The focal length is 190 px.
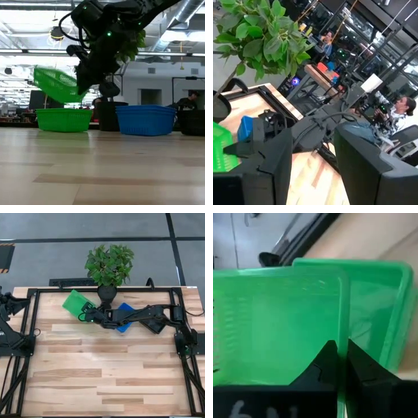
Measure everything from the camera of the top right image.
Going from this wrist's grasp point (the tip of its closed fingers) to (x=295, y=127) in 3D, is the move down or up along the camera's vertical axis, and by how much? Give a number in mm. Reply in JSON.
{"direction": "down", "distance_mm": 29}

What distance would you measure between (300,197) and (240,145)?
34.3cm

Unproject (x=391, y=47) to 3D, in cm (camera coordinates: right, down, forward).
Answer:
(183.9, -134.4, 471.9)

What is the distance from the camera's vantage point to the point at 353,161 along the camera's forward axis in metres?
0.080

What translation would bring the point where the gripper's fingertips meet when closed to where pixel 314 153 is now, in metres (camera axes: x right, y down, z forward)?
(-0.008, 0.224, 0.775)

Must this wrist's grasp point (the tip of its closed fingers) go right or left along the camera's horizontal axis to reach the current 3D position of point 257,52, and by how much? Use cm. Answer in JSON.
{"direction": "left", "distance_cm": 11.6}

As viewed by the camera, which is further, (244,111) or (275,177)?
(244,111)

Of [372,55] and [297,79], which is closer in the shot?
[297,79]

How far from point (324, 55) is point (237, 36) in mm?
4173

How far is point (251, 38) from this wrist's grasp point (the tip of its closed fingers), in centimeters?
31.7

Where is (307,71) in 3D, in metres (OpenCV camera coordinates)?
(-0.107, -0.375, 2.243)

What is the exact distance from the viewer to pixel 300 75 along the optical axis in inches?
120.27

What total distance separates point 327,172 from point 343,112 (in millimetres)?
468

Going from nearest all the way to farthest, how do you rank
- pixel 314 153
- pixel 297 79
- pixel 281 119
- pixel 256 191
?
pixel 256 191
pixel 281 119
pixel 314 153
pixel 297 79

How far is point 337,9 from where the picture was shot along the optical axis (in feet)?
15.314

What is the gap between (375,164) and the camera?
6.6 centimetres

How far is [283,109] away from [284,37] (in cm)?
62.4

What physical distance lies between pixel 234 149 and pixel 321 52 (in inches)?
166.97

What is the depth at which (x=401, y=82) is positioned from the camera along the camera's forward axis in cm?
453.8

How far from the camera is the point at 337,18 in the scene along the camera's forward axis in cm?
471.1

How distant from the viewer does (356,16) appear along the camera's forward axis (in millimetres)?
4695

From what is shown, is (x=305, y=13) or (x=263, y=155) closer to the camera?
(x=263, y=155)

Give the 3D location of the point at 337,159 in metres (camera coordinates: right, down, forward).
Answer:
(0.012, 0.031, 0.101)

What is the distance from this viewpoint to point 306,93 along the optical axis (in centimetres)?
358.6

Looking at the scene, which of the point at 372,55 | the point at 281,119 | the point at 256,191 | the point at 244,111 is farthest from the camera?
the point at 372,55

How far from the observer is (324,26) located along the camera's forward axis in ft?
15.476

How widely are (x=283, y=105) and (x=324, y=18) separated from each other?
429.4 cm
